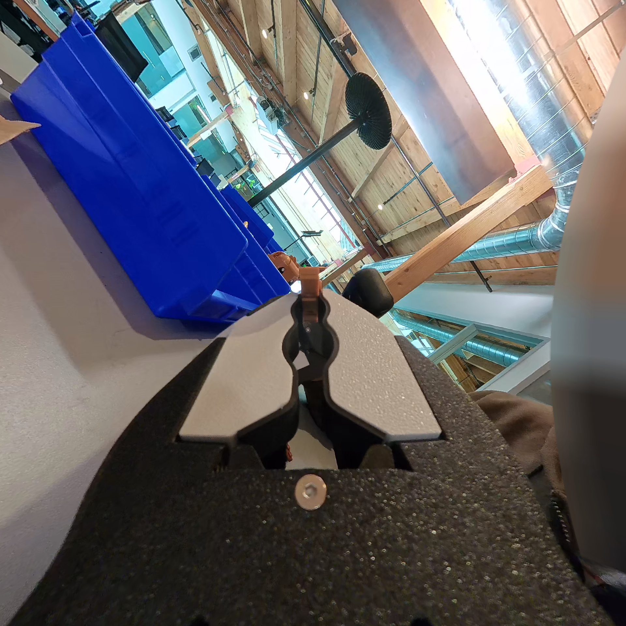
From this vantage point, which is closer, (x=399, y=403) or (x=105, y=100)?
(x=399, y=403)

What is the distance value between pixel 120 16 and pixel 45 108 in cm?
745.9

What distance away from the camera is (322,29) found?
3047 mm

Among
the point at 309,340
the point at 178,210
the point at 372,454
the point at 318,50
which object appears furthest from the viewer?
the point at 318,50

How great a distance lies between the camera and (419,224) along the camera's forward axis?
4.305m

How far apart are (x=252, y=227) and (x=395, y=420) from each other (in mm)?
994

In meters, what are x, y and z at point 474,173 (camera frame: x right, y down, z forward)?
(1.259, -1.086, 2.051)

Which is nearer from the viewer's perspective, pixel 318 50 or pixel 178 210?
pixel 178 210

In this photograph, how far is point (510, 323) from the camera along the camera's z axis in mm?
2754

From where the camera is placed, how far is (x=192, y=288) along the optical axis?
214mm

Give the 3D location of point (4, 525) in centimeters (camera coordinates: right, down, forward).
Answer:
(-9.2, 6.3, 7.8)

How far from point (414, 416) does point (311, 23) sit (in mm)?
5672

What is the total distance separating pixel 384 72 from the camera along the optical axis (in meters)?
1.904

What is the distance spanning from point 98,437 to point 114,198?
20.7 cm

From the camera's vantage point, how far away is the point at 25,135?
233 mm

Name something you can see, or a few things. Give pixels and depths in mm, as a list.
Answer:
- table [50,339]: 129 mm
- blue bin [135,189]: 226 mm

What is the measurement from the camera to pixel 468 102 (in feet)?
6.517

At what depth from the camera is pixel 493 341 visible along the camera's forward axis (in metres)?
3.751
